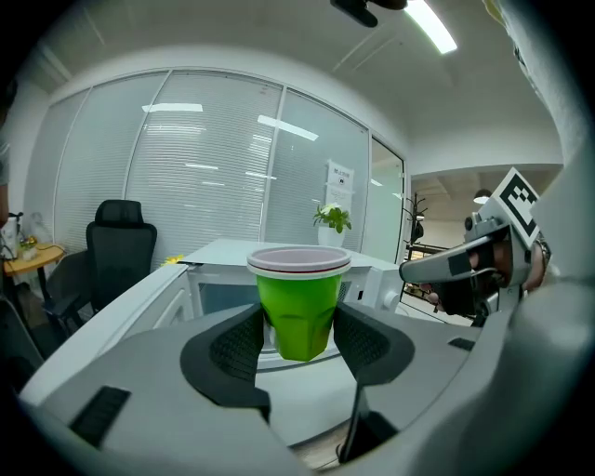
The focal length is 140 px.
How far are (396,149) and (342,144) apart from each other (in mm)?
1236

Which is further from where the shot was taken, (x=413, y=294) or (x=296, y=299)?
(x=413, y=294)

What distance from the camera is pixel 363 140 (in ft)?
4.75

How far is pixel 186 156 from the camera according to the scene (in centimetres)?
80.3

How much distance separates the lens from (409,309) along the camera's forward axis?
1.793 feet

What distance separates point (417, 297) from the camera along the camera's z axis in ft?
6.56

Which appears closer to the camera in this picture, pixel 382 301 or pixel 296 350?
pixel 296 350

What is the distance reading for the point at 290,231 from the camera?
120.9 centimetres

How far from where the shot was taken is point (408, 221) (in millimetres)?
1938

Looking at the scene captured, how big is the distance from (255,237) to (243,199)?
0.32 m

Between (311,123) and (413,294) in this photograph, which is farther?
(413,294)

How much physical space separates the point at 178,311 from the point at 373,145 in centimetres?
227.2

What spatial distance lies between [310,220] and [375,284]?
1034 mm

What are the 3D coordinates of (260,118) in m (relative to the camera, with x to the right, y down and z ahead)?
(-0.319, -1.003, 0.975)

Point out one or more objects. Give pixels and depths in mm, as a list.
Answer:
- green cup (297,311): 76 mm

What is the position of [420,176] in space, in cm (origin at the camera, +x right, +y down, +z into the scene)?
(206.7, -99.9, 181.2)

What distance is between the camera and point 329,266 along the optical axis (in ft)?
0.24

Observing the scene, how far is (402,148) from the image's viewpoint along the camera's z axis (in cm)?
182.3
